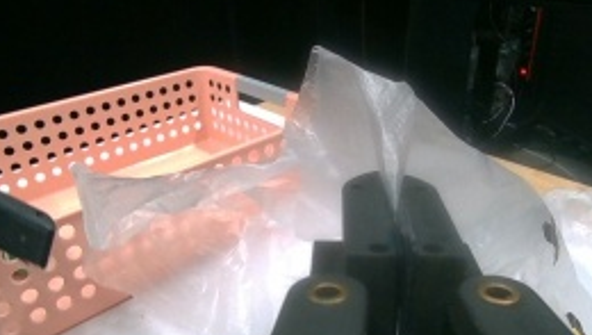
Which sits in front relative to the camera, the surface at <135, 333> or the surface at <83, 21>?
The surface at <135, 333>.

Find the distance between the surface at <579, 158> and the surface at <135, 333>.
1.87 meters or so.

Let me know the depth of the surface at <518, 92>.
The camera is 1.89 meters from the surface at <518, 92>.

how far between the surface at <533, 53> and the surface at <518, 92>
The distance is about 0.16 meters.

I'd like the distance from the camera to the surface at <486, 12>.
Somewhere near 1.80 meters.

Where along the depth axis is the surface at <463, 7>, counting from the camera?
Its depth is about 1.59 meters.

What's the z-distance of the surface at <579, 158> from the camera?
The camera is 1.77 meters from the surface at <579, 158>.

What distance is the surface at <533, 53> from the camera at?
It's 1.87 meters away.

